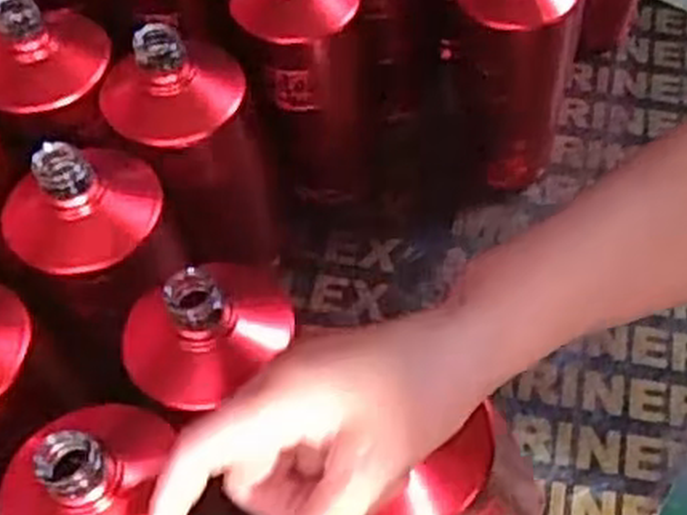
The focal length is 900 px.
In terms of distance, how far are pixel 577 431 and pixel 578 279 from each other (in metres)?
0.271

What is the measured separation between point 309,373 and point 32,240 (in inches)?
8.13

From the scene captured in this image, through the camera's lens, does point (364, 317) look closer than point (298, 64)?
No

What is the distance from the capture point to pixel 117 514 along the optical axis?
400 mm

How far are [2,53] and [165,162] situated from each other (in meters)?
0.108

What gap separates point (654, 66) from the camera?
2.521ft

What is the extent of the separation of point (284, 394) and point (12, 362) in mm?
180

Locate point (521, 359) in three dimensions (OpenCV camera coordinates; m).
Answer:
(0.072, 0.041, 0.357)

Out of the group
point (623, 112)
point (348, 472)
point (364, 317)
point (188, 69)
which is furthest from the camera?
point (623, 112)

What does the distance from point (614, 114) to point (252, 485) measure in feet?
1.662

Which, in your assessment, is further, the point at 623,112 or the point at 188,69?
the point at 623,112

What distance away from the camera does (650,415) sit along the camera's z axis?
594mm

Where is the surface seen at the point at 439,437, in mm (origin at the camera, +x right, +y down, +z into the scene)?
(38, 70, 346)

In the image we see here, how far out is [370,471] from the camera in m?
0.332

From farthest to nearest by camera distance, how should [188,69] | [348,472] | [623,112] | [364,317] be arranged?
[623,112] > [364,317] > [188,69] > [348,472]

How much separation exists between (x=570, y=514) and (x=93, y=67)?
40.1cm

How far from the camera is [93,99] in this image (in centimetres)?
55.6

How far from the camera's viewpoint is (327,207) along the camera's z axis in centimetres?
69.9

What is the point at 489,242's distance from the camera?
2.273 feet

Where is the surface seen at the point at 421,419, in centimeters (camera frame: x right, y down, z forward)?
(3.0, 6.2, 34.1)

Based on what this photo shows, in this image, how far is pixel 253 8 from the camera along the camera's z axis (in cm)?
57.1

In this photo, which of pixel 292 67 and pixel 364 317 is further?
pixel 364 317

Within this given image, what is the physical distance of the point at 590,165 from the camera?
711 mm
